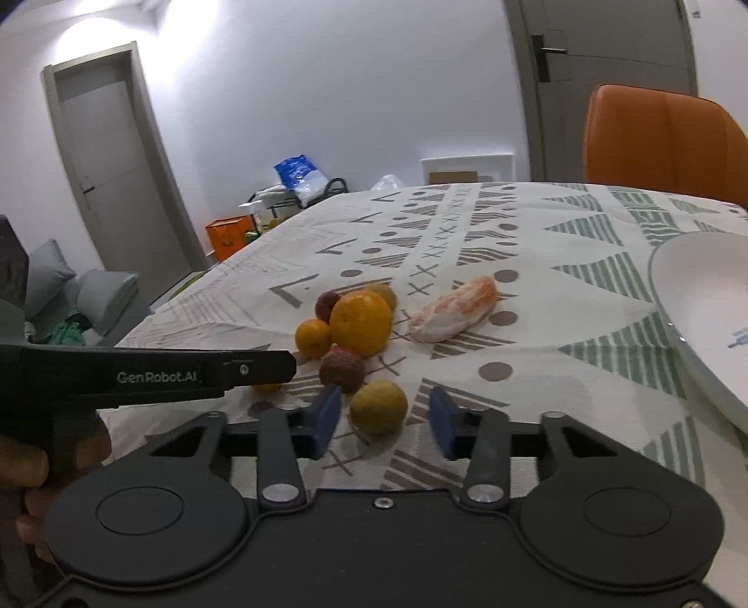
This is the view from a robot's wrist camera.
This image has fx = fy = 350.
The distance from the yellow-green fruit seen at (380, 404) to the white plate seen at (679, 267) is 21.0 cm.
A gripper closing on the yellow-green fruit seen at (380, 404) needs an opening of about 2.7 cm.
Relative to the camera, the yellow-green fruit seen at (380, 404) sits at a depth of 15.4 cm.
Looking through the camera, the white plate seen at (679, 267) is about 16.9 cm away.
